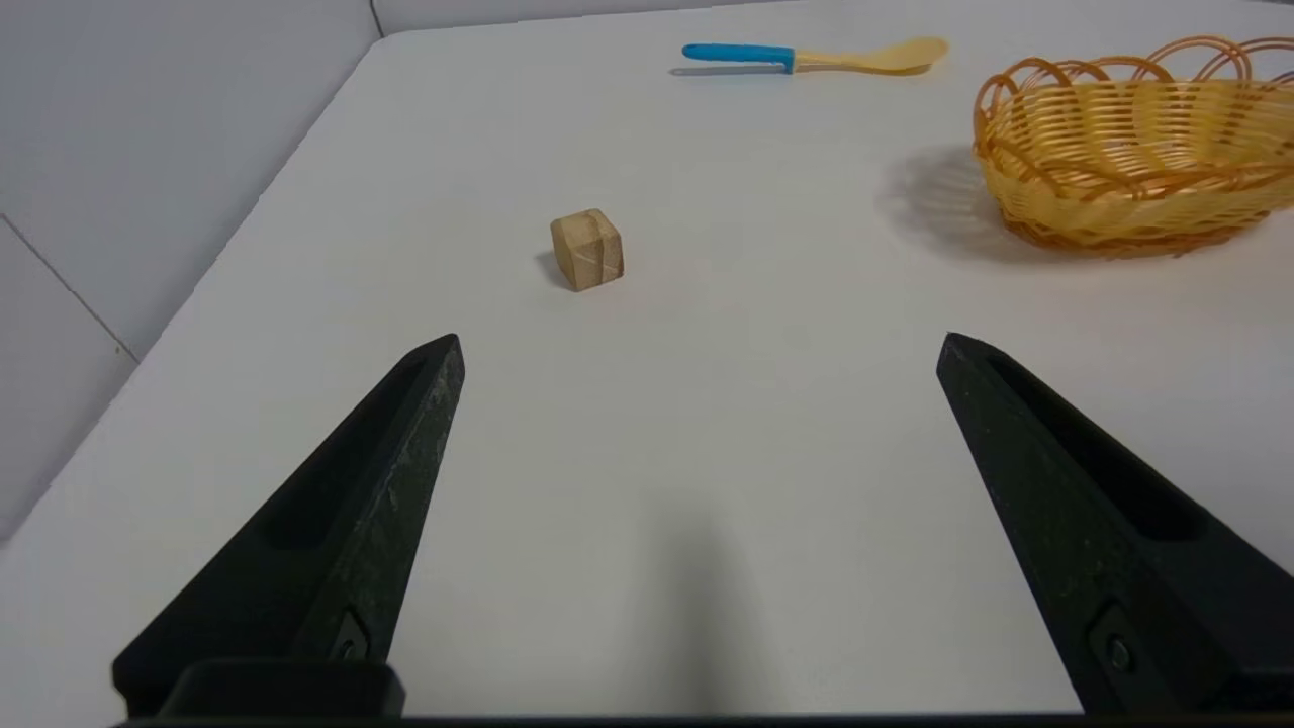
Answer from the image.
Could you tell me whether the cube would fit into a gap 5cm wide?
Answer: yes
Estimate the distance from the camera to the cube. Round it. Use a full sentence.
Answer: The depth of the cube is 29cm.
